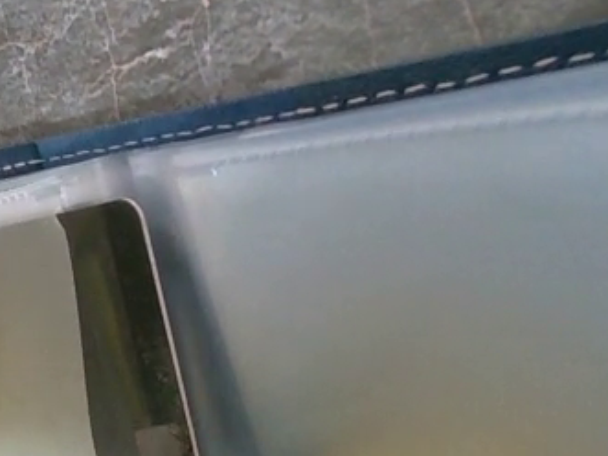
(1) Which has the larger distance to the camera, the spot at pixel (x=8, y=81) or the spot at pixel (x=533, y=304)? Use a full sentence.
Solution: Of the spot at pixel (x=8, y=81) and the spot at pixel (x=533, y=304), the one sitting further away is the spot at pixel (x=8, y=81).
(2) Depth reading at the spot at pixel (x=79, y=57)? Use a full sentence.
Solution: The distance from the camera to the spot at pixel (x=79, y=57) is 9.8 cm.
(3) Report the depth value at the spot at pixel (x=57, y=57). Use a full sentence.
Solution: The depth of the spot at pixel (x=57, y=57) is 10.0 cm.
(4) What is the distance between the camera and the spot at pixel (x=495, y=339)? Use a full sentence.
Solution: Measured from the camera, the spot at pixel (x=495, y=339) is 7.8 cm away.
(5) Distance of the spot at pixel (x=373, y=309) from camera < 11 cm?
Solution: Yep
(6) Please tell me the depth of the spot at pixel (x=98, y=8) as seen from the camera. Use a full sentence.
Solution: The z-distance from the camera to the spot at pixel (x=98, y=8) is 9.4 cm.
